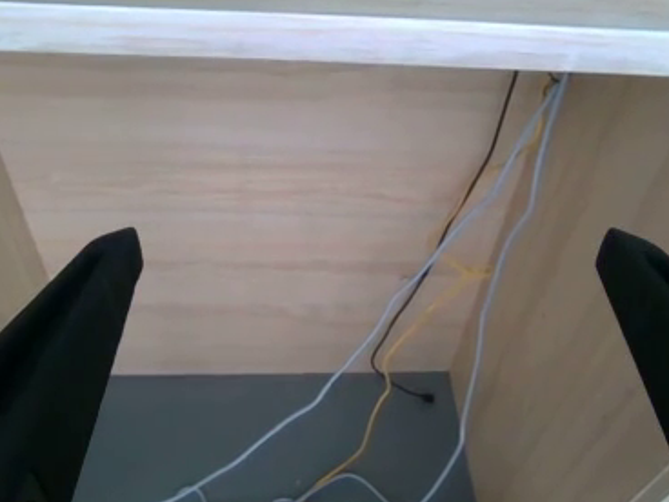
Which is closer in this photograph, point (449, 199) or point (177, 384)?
point (449, 199)

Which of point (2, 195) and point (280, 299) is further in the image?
point (280, 299)

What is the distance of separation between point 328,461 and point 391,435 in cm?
12.7

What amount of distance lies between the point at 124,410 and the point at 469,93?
80.7 centimetres

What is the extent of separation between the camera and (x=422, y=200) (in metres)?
0.878

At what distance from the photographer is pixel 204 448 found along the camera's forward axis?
3.437 ft

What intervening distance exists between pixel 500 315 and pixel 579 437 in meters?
0.263

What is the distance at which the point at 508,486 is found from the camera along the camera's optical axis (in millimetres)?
903

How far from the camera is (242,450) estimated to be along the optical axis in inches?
41.34

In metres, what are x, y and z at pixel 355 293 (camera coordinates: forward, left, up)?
(1.014, -0.032, -0.075)

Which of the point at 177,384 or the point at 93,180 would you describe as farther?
the point at 177,384

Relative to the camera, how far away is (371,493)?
3.351 feet

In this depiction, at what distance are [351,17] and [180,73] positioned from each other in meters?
0.532

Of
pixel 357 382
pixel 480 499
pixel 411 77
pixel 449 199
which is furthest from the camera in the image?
pixel 357 382

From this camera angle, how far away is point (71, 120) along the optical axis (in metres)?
0.751

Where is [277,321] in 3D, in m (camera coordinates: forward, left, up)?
(1.055, 0.105, -0.127)

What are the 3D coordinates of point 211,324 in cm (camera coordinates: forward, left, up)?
(105.4, 22.1, -13.3)

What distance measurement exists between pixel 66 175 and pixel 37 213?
0.088m

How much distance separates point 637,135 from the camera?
0.601 metres

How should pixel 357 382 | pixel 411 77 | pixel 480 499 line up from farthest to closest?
pixel 357 382 > pixel 480 499 > pixel 411 77

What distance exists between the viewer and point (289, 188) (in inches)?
33.44

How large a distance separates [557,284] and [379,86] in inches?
13.22

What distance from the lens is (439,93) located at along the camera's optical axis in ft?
2.488
